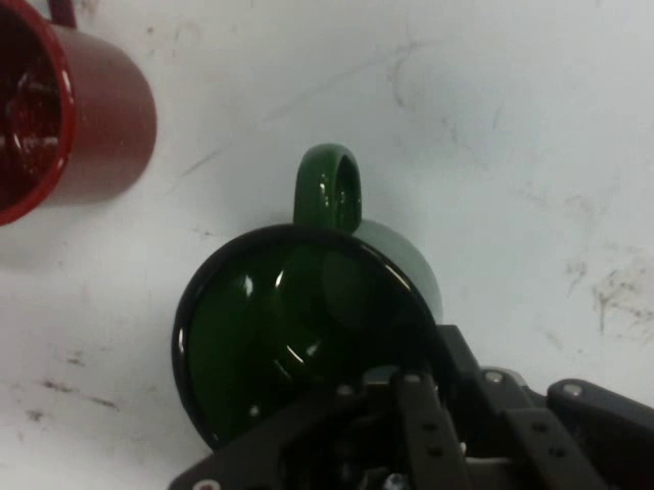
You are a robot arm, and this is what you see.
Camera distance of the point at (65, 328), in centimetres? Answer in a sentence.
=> From the lens, the point at (65, 328) is about 35 cm away.
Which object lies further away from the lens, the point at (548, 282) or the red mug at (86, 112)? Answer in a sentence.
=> Of the pair the point at (548, 282) and the red mug at (86, 112), the one farther out is the point at (548, 282).
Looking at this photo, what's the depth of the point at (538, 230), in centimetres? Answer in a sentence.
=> The distance between the lens and the point at (538, 230) is 30 cm.
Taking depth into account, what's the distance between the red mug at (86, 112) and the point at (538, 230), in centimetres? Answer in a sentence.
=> The point at (538, 230) lies at a distance from the red mug at (86, 112) of about 21 cm.
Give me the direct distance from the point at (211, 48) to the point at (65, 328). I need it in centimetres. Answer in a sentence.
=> As the crow flies, the point at (211, 48) to the point at (65, 328) is 17 cm.
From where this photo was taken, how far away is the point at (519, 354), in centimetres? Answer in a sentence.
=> In this image, the depth of the point at (519, 354) is roughly 31 cm.
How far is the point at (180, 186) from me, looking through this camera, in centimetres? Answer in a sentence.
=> Looking through the camera, the point at (180, 186) is about 33 cm away.
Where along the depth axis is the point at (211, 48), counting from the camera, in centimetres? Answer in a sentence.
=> In camera coordinates, the point at (211, 48) has a depth of 32 cm.
